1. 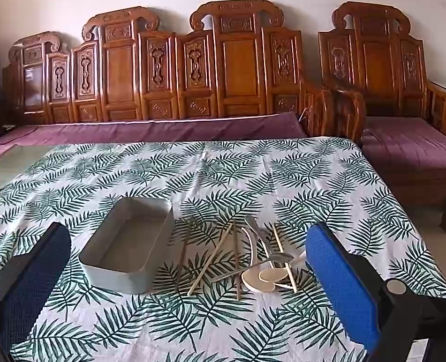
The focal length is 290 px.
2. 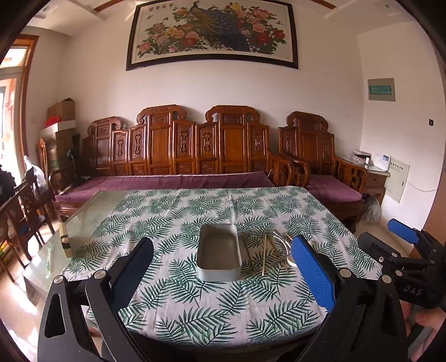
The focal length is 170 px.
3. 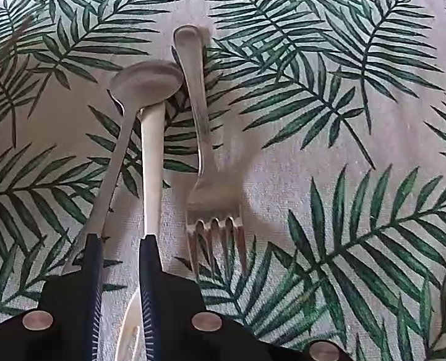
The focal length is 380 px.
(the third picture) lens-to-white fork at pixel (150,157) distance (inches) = 7.4
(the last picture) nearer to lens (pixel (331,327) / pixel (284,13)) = pixel (331,327)
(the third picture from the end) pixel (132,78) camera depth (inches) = 60.7
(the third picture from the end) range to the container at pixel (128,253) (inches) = 20.1
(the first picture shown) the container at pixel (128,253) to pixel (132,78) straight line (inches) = 51.6
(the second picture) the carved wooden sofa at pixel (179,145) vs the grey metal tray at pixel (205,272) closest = grey metal tray
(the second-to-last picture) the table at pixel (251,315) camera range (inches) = 12.6
